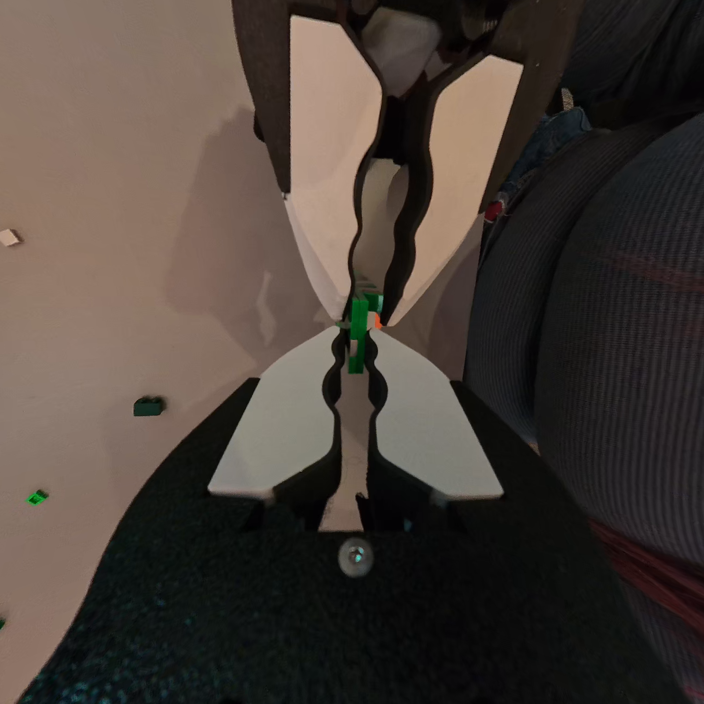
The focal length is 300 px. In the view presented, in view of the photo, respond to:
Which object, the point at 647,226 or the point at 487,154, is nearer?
the point at 487,154

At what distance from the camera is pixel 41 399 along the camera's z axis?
202 millimetres

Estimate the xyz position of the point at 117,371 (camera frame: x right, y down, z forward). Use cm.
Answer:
(-17.0, 1.4, 21.4)

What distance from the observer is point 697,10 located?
20.5 centimetres

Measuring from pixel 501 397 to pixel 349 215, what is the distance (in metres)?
0.264

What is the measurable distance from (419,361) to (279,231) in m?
0.179

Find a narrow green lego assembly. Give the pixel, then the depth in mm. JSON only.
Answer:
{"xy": [357, 335], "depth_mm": 121}

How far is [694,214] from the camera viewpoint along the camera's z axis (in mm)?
166

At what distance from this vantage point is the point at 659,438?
0.179 meters

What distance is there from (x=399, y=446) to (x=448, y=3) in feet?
0.393

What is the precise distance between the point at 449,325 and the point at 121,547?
298 millimetres

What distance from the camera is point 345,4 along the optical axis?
3.13 inches

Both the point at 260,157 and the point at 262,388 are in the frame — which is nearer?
the point at 262,388

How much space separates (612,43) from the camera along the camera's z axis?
0.225 m

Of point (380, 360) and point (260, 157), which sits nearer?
point (380, 360)

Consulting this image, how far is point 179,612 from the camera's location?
43 millimetres

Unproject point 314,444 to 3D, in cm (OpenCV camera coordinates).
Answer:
(-0.9, 2.3, 7.4)

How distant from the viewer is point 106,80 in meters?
0.179
